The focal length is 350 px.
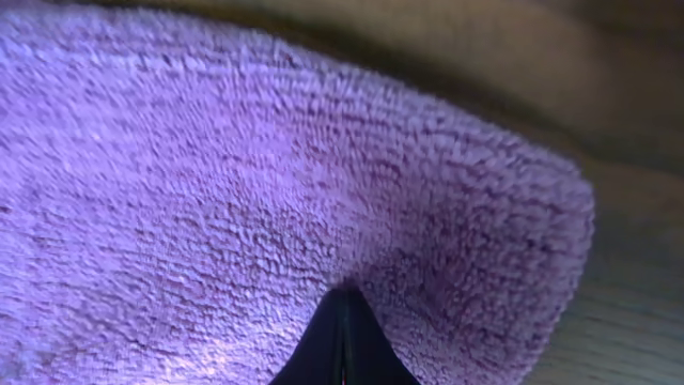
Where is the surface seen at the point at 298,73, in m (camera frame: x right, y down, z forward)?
(-0.010, -0.029, 0.085)

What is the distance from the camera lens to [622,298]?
8.7 centimetres

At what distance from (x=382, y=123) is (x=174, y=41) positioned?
0.187ft

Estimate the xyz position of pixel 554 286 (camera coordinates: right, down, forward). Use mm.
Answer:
(55, 24, 88)

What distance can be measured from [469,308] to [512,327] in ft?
0.04

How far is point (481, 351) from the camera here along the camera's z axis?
0.09 m

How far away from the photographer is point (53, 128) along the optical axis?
3.78 inches

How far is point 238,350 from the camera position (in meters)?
0.10

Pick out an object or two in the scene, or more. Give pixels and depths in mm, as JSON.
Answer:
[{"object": "cloth", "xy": [215, 182], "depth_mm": 94}]

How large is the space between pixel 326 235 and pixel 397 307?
0.089 feet

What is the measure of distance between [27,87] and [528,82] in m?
0.13

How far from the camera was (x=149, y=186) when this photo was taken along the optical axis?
0.317 feet

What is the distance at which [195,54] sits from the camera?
0.287ft

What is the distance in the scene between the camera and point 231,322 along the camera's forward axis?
0.333 ft

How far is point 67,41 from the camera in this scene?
91 mm
